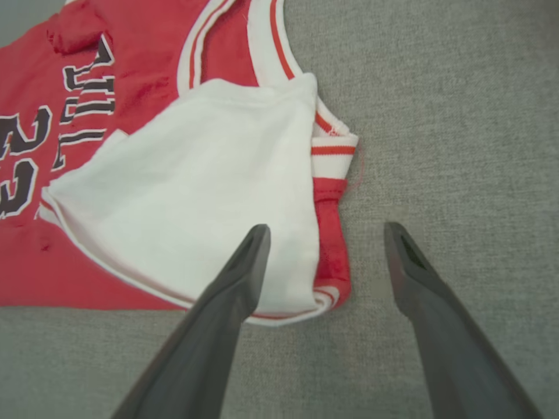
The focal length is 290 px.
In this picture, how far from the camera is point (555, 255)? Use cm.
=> The camera is 8.6 cm from point (555, 255).
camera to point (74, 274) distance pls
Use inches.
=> The camera is 6.6 in from point (74, 274).
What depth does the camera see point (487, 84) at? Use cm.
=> 10.6 cm, roughly.
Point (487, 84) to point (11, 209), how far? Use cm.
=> It's about 28.6 cm.
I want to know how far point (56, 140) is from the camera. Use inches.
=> 8.1 in or so.
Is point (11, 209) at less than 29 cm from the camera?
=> yes
